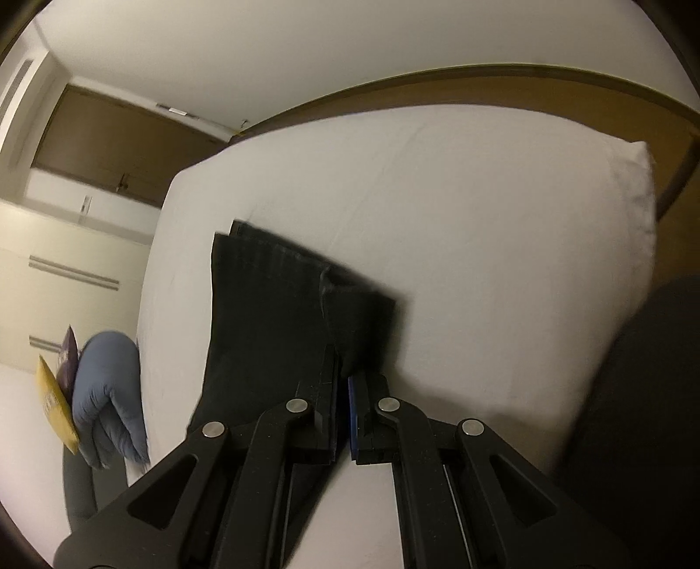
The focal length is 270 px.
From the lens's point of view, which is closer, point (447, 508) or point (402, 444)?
point (447, 508)

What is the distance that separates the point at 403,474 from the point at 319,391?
43 millimetres

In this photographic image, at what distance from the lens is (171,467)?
46 millimetres

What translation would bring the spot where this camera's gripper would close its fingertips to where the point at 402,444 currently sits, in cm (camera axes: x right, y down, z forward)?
(1.4, 0.3, -7.1)

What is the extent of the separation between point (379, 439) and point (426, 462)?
0.02 m

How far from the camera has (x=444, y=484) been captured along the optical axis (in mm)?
44

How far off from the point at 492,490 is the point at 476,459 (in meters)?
0.01

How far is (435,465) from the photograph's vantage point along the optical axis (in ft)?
0.17

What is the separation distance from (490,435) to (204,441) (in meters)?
0.08

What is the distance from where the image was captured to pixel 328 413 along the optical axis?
0.248 ft

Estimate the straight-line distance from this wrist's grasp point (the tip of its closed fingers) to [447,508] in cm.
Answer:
9.3

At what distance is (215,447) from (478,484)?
0.214ft

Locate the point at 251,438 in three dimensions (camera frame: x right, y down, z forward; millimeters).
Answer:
(-25, 39, 61)

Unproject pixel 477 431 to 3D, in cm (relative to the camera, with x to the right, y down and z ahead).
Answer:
(3.7, 3.9, 6.1)

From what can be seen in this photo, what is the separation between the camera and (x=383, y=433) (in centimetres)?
6.9

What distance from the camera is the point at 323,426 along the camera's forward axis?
0.07m

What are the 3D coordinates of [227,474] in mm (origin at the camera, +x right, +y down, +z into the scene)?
(-31, 50, 55)

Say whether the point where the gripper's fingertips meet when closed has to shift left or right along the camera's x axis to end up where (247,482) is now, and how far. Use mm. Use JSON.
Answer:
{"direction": "left", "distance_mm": 22}

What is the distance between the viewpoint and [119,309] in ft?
5.75

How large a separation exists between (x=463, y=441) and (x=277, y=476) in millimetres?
47

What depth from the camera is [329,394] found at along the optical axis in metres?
0.09

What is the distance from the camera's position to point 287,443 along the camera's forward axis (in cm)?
6.2
